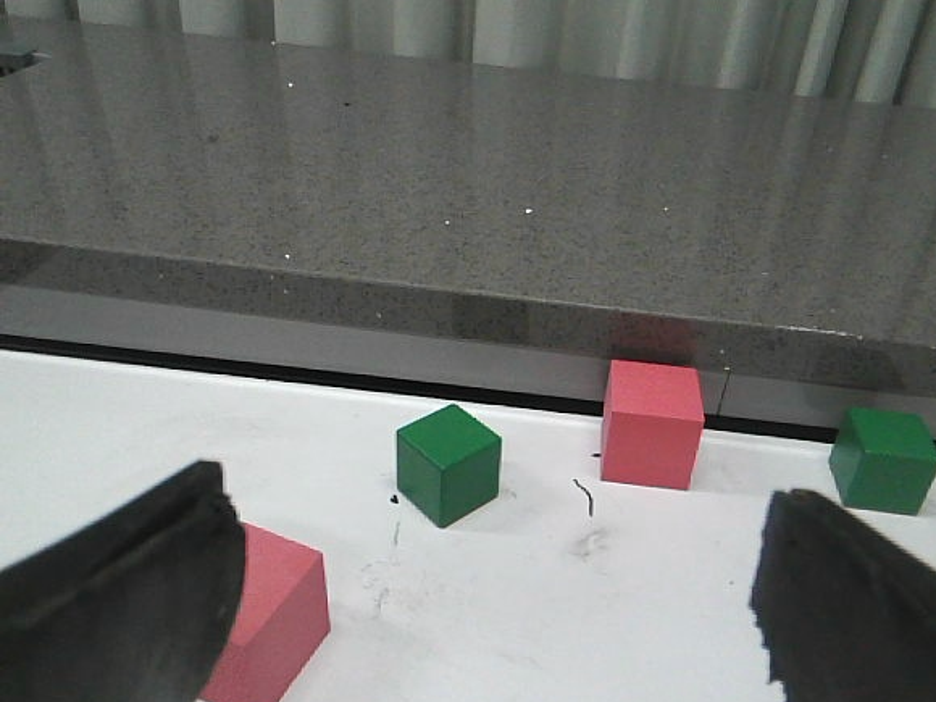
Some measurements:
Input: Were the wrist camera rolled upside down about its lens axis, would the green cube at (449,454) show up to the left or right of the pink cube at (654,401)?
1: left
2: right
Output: 2: right
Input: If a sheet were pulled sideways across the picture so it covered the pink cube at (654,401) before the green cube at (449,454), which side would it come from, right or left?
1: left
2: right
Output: 2: right
